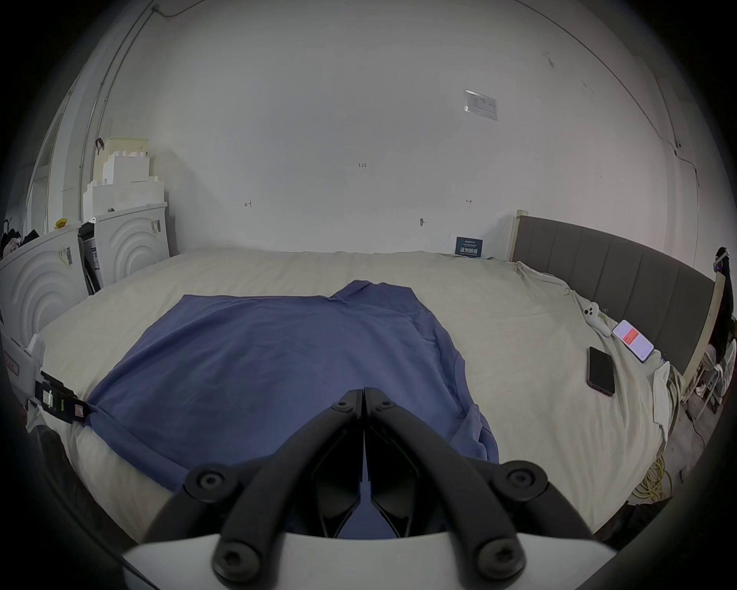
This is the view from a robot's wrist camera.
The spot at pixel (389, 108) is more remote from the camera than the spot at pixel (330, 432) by 0.807 meters.
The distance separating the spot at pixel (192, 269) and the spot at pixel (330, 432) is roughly 0.954 meters.
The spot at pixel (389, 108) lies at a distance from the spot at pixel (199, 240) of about 1.370 meters.
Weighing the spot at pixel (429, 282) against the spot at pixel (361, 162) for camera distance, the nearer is the spot at pixel (429, 282).
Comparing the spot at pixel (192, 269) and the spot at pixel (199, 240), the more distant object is the spot at pixel (199, 240).
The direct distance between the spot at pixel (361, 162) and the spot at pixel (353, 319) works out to 0.919 meters.
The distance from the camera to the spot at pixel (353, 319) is 0.447 meters.
